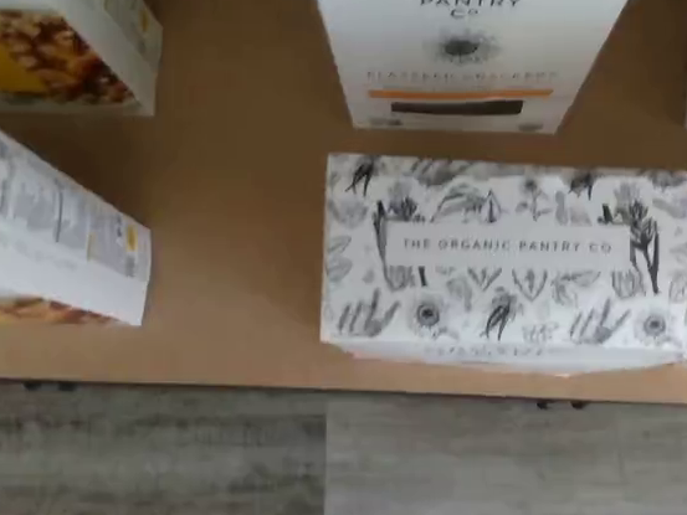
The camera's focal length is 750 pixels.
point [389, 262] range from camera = 244 millimetres
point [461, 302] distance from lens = 240 millimetres
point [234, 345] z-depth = 430 millimetres
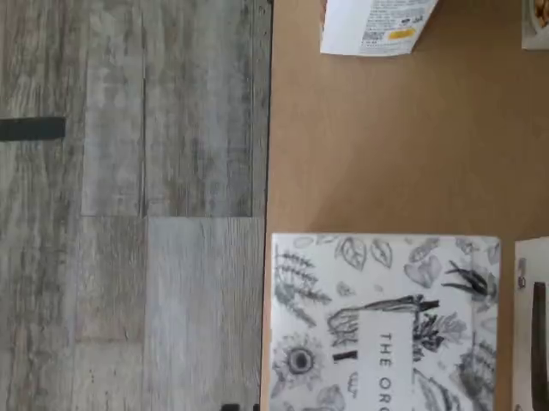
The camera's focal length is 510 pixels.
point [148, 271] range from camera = 402 millimetres
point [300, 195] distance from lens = 329 millimetres
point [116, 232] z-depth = 405 millimetres
